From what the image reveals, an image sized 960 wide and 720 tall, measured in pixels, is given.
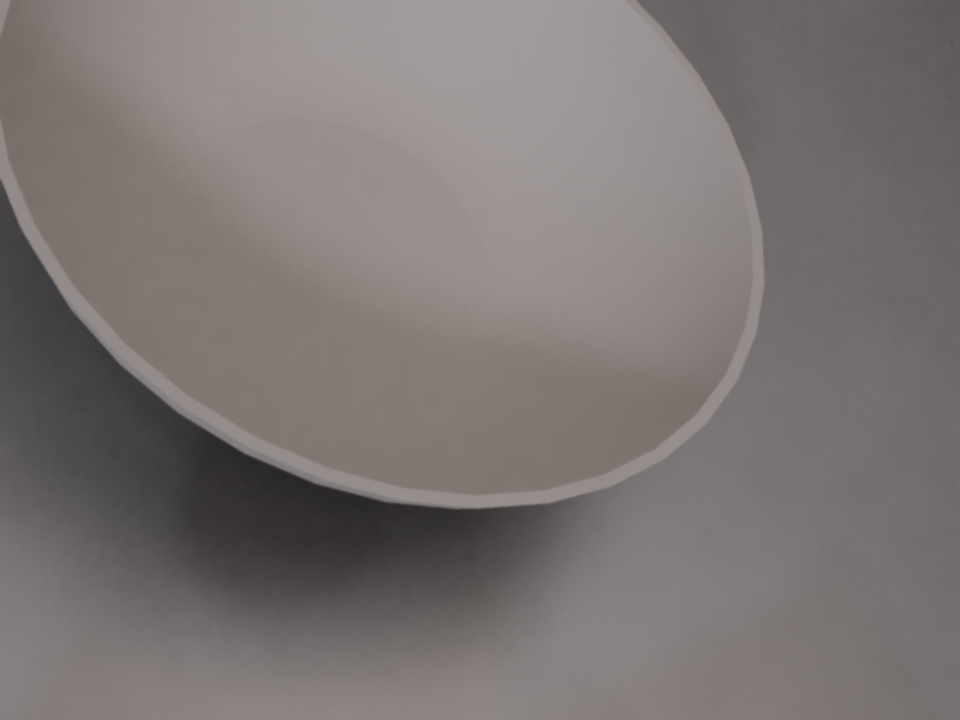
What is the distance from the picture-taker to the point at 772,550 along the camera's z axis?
0.475 metres

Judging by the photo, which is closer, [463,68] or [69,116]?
[69,116]

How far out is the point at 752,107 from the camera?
56.3 centimetres

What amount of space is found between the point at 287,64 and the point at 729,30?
0.156 metres

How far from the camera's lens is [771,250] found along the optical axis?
1.749 feet

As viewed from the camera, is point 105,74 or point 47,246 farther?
point 105,74

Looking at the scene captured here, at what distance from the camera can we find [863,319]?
0.533m

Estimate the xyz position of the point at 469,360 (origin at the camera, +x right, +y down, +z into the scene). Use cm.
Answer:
(-0.3, 0.0, 46.4)

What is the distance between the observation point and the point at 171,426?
0.425 meters

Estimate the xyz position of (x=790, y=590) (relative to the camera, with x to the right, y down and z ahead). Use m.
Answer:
(0.077, 0.057, 0.470)

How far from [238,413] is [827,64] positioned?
25.7 cm

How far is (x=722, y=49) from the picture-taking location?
0.572 m

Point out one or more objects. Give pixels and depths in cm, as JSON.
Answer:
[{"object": "bowl", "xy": [392, 230], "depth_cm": 47.7}]

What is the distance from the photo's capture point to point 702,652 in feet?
1.474

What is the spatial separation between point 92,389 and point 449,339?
0.090 m

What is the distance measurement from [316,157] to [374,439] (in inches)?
3.32

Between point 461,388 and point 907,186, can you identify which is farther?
point 907,186

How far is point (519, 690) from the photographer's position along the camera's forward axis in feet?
1.391
